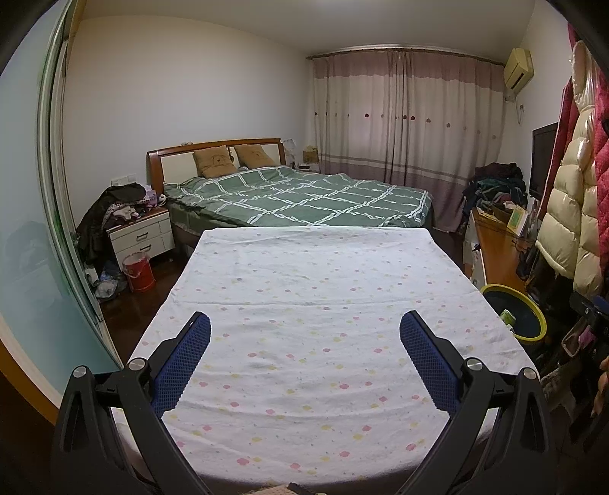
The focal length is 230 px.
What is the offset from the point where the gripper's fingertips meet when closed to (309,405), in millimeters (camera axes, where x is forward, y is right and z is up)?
(87, 8, -134)

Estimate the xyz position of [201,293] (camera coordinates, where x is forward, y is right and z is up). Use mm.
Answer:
(395, -183, -77)

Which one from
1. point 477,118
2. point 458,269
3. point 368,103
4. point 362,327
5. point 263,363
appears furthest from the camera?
point 368,103

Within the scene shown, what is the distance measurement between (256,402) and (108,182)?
227.6 cm

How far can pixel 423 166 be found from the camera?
103.91 inches

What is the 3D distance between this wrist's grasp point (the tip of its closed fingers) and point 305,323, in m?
0.221

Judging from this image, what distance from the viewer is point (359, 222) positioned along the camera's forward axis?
1.177 m

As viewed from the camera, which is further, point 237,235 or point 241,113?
point 241,113

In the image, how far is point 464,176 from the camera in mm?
2346

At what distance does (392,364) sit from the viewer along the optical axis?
0.262 metres

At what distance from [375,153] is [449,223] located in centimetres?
139.9

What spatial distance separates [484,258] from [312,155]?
3.130 m

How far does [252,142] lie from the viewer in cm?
269.3

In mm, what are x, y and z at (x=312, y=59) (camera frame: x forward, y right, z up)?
(2873, 171, 3132)

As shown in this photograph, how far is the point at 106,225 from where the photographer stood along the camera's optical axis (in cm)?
134.6

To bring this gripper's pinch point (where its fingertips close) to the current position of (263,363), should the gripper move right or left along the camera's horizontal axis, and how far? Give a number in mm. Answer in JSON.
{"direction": "left", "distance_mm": 48}

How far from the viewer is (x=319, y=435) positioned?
183mm

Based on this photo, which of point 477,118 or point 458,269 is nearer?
point 458,269

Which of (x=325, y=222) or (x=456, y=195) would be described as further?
(x=456, y=195)

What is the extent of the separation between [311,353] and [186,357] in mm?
231

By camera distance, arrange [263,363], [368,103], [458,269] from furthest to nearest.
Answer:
[368,103] > [458,269] > [263,363]

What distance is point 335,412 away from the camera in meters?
0.208

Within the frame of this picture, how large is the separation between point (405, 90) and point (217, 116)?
243.3 centimetres

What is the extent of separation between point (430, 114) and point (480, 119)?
70.6cm

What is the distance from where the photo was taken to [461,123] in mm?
2114

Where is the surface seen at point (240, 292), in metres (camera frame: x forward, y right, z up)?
(0.404, -0.110, -0.074)

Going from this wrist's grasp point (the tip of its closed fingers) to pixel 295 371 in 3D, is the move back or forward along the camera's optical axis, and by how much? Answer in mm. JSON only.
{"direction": "forward", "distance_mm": 130}
